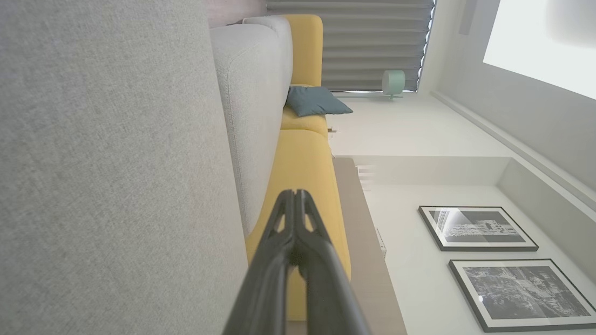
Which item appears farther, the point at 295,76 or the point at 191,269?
the point at 295,76

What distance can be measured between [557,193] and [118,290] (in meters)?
2.390

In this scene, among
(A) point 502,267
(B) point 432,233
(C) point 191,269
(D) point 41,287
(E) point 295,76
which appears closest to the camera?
(D) point 41,287

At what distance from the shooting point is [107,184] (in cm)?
16.8

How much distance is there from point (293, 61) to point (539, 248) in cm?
253.2

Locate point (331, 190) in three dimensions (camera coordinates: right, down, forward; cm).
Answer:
(15.7, 10.9, 123.4)

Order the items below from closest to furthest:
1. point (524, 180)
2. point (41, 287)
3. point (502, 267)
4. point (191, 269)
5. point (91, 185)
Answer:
point (41, 287) < point (91, 185) < point (191, 269) < point (502, 267) < point (524, 180)

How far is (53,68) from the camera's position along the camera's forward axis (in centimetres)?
13.1

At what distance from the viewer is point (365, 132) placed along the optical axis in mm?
2553

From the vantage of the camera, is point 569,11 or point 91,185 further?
point 569,11

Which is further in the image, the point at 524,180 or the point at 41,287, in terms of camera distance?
the point at 524,180

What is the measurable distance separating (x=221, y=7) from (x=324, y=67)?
234.1 cm

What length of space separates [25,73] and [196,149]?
0.183 meters

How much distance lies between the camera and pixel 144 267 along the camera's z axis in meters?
0.204

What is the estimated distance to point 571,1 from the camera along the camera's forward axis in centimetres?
184.5

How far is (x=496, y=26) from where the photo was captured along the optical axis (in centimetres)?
260.1

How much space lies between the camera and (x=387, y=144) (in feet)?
7.640

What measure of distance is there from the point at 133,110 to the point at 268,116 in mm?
758

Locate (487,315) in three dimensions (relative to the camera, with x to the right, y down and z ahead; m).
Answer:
(0.916, 0.716, 1.233)

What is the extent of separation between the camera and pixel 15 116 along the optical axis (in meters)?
0.113

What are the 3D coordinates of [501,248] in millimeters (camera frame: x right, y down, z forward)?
(1273, 509, 1616)

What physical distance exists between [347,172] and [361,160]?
0.288 meters

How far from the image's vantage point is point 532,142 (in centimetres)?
222.0
